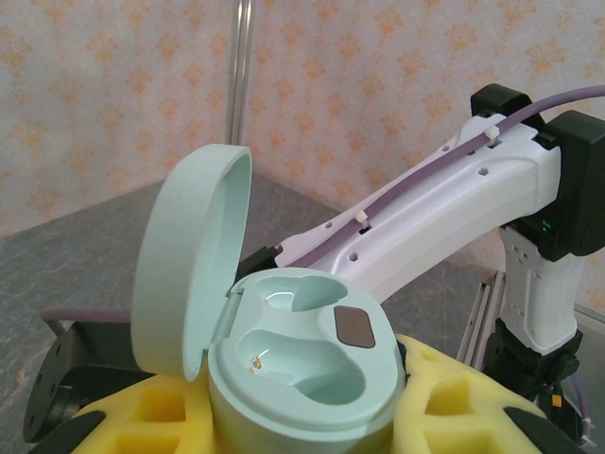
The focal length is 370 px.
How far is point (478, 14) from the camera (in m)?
0.64
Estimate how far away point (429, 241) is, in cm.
22.2
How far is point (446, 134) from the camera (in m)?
0.74
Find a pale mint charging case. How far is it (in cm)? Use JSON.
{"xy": [299, 345], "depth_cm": 7.6}
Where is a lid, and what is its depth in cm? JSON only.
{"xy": [194, 234], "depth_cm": 5.2}
